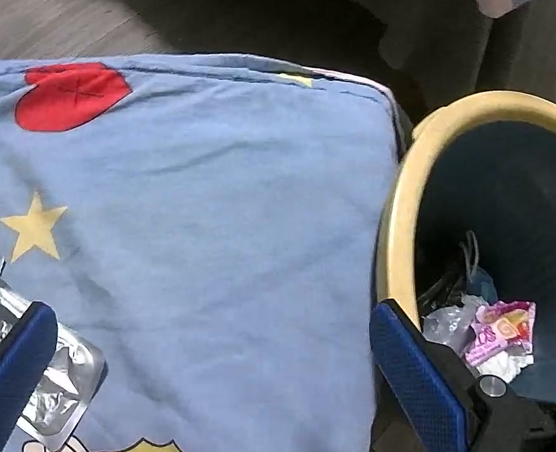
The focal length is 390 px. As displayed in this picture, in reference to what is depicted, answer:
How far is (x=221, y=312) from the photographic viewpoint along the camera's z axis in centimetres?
19.6

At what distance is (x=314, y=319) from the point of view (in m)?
0.196

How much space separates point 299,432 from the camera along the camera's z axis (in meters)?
0.175

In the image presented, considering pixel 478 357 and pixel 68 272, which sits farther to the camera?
pixel 478 357

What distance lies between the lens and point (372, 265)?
0.671 ft

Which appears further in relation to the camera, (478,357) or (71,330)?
(478,357)

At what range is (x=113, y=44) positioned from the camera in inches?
22.35

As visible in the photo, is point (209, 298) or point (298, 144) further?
point (298, 144)

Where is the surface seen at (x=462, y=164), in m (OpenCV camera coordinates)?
(0.134, -0.041, 0.257)

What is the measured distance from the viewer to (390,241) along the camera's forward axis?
0.607 ft

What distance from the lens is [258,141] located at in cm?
23.1

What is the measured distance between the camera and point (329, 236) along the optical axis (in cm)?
21.1

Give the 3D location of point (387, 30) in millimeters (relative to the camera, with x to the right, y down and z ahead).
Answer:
(132, -216, 391)

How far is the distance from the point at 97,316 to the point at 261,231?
3.97 inches

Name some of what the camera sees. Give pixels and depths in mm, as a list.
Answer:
- tray [57, 385]: 169 mm
- bin [402, 191]: 195 mm
- pink wrapper [504, 331]: 307 mm

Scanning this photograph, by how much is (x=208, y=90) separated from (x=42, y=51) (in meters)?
0.545

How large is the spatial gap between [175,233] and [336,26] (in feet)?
1.784

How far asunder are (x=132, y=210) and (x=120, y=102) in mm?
80
